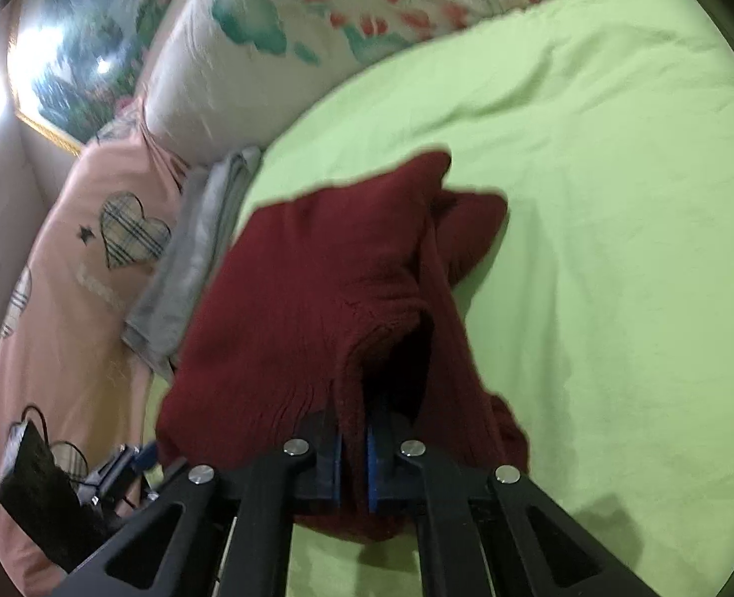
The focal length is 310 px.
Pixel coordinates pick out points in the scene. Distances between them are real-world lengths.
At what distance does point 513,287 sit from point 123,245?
29.73 inches

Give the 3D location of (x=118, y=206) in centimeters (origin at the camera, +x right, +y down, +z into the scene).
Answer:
(-58.0, -22.5, 52.6)

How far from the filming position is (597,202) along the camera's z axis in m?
0.137

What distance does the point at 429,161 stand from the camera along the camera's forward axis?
17.7 centimetres

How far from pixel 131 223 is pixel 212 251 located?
0.947ft

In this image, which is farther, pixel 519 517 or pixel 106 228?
pixel 106 228

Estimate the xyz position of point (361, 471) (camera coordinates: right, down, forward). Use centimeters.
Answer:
(-0.1, 5.2, 8.3)

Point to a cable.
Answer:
[44,423]

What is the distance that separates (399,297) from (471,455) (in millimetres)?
68

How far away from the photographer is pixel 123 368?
512mm

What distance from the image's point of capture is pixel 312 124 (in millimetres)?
453

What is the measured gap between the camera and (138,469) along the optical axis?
0.158 meters

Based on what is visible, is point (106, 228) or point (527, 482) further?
point (106, 228)

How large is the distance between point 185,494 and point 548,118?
302 mm

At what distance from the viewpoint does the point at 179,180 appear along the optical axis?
66.3 cm

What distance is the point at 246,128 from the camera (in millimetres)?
535

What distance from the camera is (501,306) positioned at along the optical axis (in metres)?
0.163
